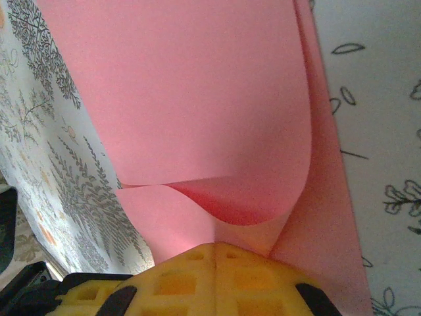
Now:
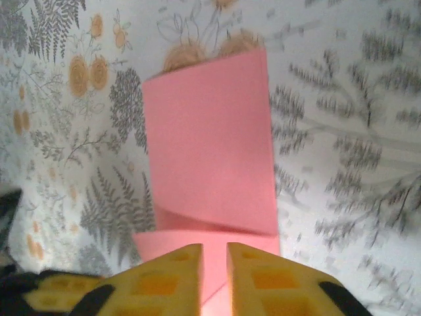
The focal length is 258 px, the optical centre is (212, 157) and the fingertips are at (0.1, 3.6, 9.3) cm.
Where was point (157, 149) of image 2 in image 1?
[91, 93]
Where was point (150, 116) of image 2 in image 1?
[59, 41]
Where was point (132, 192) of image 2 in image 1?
[86, 167]
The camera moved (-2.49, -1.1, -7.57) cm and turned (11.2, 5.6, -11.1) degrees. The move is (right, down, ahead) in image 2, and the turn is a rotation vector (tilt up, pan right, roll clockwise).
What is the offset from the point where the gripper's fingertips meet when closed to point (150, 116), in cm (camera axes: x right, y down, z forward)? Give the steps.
Same point in image 1: (59, 41)
Lens distortion: small
Corrected for the turn = (59, 41) rotated by (-11.2, -5.6, 11.1) degrees = (57, 64)
Shift in x = 57 - 150 = -93 px
Pixels from centre = 57 - 212 = -155 px
Depth = (focal length * move right - pixels from centre * move ahead) / shift = (258 * (-2.49) - (-155) * (-7.57)) / (-93) = (-642.42 - 1173.35) / (-93) = -1815.77 / (-93) = 19.5 cm
Right of the camera = (x - centre x) * depth / focal length = (150 - 212) * 19.5 / 258 = -4.7 cm
Down from the camera = (y - centre y) * depth / focal length = (116 - 157) * 19.5 / 258 = -3.1 cm
From the fingertips = (right, down, depth) - fingertips = (-4.7, -3.1, 19.5) - (0.1, 3.6, 9.3) = (-4.8, -6.7, 10.2) cm
Would the fingertips close on that exact spot? no
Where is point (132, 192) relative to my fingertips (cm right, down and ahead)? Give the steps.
Same point in image 1: (86, 167)
Lens distortion: small
Corrected for the turn = (86, 167) rotated by (-11.2, -5.6, 11.1) degrees = (46, 191)
Shift in x = 46 - 132 = -86 px
Pixels from centre = 46 - 212 = -166 px
Depth = (focal length * move right - pixels from centre * move ahead) / shift = (258 * (-2.49) - (-166) * (-7.57)) / (-86) = (-642.42 - 1256.62) / (-86) = -1899.04 / (-86) = 22.1 cm
Right of the camera = (x - centre x) * depth / focal length = (132 - 212) * 22.1 / 258 = -6.9 cm
Down from the camera = (y - centre y) * depth / focal length = (192 - 157) * 22.1 / 258 = 3.0 cm
From the fingertips = (right, down, depth) - fingertips = (-6.9, 3.0, 22.1) - (0.1, 3.6, 9.3) = (-7.0, -0.6, 12.8) cm
Would the fingertips close on that exact spot? no
